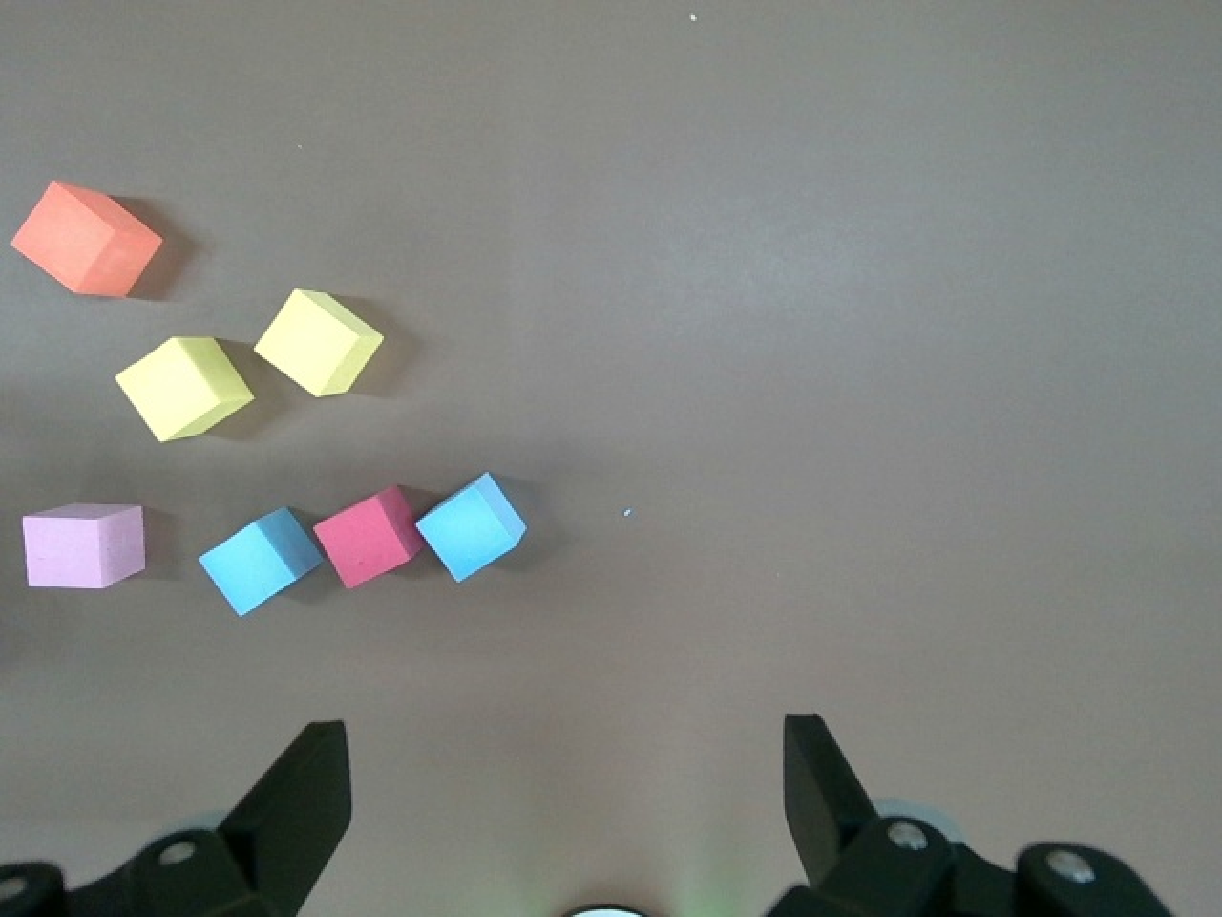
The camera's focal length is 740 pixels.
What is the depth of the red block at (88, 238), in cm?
58.6
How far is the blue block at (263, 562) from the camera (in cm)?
60.6
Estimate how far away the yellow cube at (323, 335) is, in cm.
58.9
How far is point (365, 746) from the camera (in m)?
0.691
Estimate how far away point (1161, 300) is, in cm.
61.1
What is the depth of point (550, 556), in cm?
65.8
